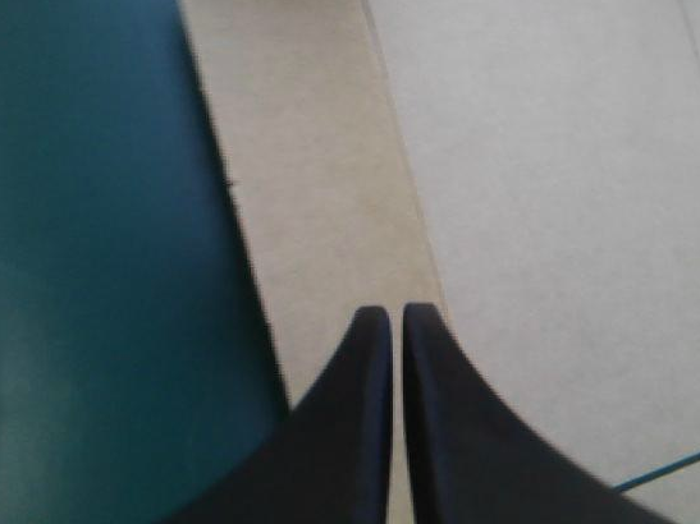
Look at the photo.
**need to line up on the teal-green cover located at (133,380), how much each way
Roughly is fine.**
left 10 centimeters, down 9 centimeters

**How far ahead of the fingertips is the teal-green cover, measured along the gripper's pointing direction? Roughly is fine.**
11 centimeters

